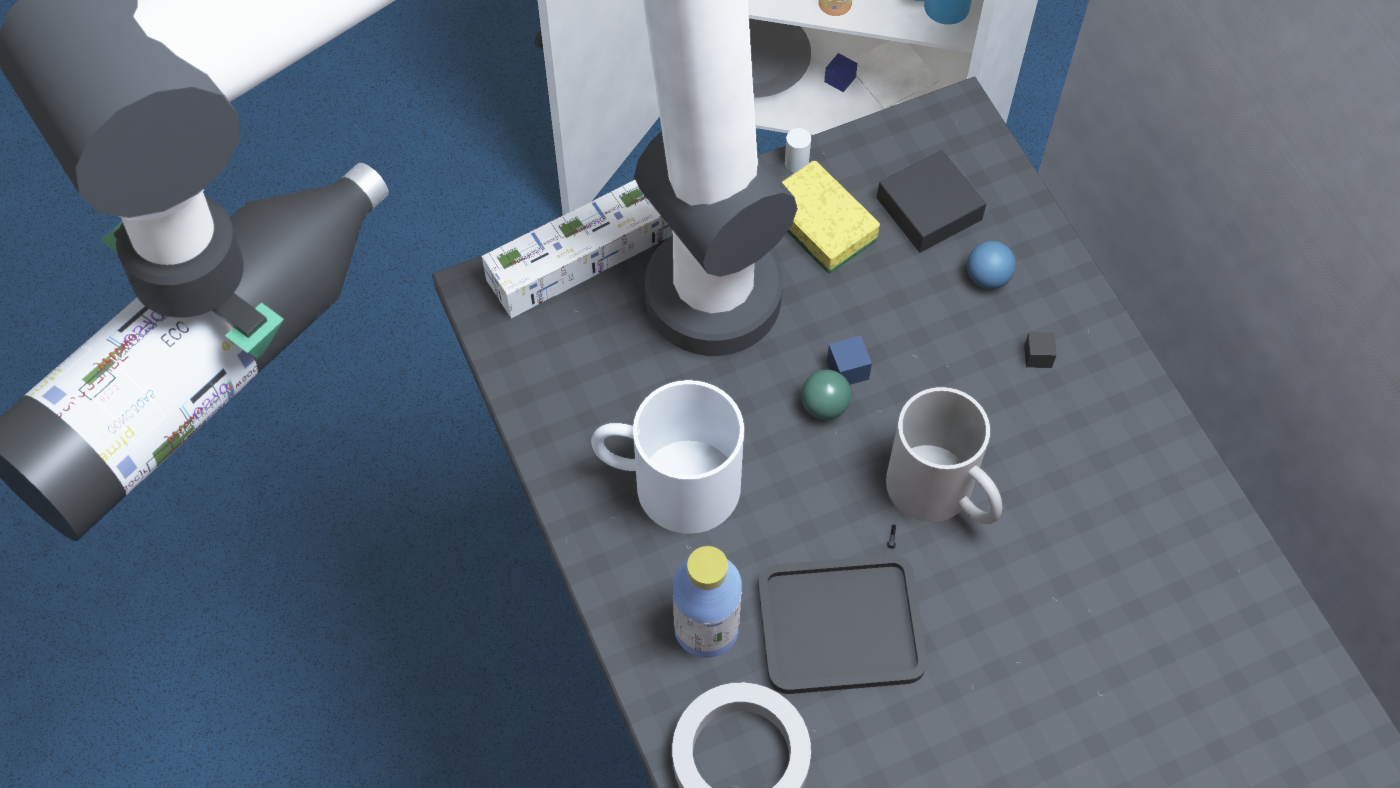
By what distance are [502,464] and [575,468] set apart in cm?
102.4

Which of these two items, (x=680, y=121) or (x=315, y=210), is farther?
(x=680, y=121)

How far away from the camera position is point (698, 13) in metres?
1.159

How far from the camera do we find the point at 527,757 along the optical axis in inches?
90.53

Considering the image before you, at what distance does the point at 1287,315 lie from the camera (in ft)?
5.098

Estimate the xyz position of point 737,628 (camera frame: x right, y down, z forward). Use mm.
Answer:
(30, 187, 1401)

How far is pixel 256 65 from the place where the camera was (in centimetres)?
94.4

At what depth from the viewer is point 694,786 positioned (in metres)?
1.338

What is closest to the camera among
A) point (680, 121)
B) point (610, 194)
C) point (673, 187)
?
point (680, 121)

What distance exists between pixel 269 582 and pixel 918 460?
129.9cm

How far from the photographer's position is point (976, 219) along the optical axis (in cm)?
160.2

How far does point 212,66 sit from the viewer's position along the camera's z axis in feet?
3.051

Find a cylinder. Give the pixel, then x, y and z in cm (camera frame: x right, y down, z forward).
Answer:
(797, 149), at (8.9, -22.3, 160.2)

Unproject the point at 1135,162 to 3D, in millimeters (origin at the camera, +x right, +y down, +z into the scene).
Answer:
(424, -225, 1714)

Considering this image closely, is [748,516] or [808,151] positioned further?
[808,151]

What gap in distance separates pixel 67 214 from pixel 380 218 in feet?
1.575

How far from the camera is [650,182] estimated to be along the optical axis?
4.629ft

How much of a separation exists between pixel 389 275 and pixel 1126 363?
55.03 inches
